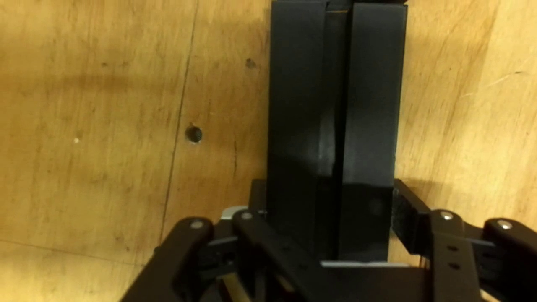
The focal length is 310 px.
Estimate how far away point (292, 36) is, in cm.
14.1
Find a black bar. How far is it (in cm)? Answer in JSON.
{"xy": [379, 19], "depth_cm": 14.0}
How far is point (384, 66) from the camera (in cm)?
14.4
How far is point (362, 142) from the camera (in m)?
0.15
